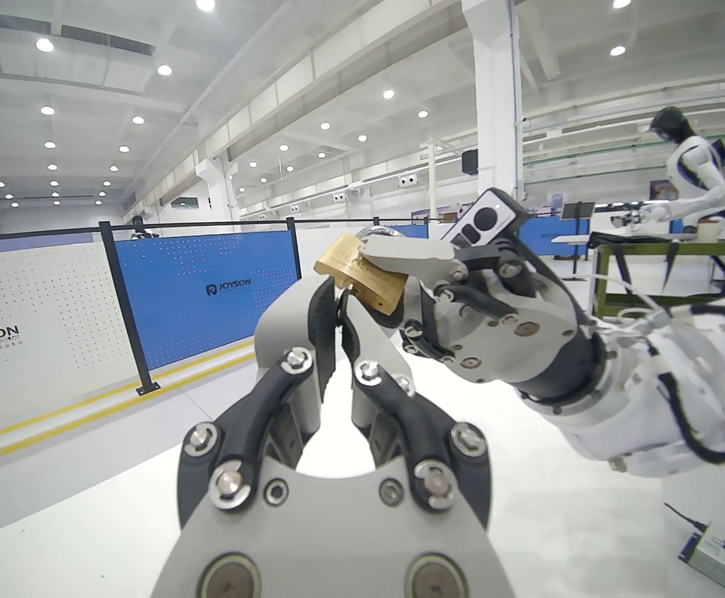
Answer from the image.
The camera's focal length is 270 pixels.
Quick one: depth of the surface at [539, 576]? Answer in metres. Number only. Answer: 0.225
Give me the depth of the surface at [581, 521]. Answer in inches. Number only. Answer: 10.6
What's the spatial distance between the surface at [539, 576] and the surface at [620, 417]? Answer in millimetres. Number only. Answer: 193
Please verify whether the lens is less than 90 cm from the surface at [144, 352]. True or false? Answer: False
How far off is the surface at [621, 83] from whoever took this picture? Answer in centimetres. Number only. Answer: 365.0
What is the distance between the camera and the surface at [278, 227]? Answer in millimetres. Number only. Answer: 2555
